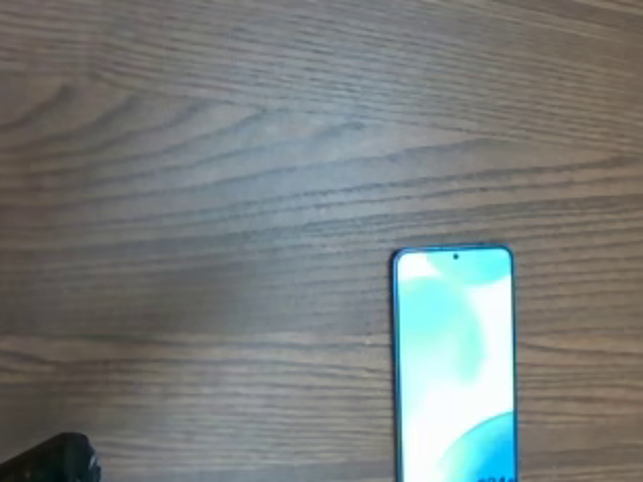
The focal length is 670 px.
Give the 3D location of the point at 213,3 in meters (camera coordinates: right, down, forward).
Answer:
(-0.055, -0.124, 0.360)

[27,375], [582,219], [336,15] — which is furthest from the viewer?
[582,219]

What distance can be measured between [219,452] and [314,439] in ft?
0.166

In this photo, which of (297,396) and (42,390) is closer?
(42,390)

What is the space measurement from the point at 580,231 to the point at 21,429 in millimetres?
329

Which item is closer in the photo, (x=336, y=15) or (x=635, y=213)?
(x=336, y=15)

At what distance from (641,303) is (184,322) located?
290 mm

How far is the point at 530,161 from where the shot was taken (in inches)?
15.82

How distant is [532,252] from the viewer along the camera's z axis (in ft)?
1.323

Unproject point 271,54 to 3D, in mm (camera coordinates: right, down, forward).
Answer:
(-26, -100, 367)

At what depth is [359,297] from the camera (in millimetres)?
381

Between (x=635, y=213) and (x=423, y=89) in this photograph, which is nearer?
(x=423, y=89)

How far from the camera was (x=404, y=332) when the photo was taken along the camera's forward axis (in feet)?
1.243

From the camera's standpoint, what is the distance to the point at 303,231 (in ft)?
1.225

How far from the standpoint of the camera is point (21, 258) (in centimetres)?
34.6

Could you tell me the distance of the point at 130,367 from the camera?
35.7 centimetres

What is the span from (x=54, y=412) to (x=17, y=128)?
0.139 meters

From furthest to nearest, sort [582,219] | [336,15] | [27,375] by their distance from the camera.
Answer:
1. [582,219]
2. [336,15]
3. [27,375]

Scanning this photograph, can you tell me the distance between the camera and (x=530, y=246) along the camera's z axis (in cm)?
40.3

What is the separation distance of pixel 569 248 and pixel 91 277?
0.276 m

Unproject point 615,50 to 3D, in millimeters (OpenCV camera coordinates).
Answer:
(192, -125, 413)

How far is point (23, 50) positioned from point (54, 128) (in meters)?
0.039

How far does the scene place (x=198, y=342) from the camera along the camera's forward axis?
1.194 feet
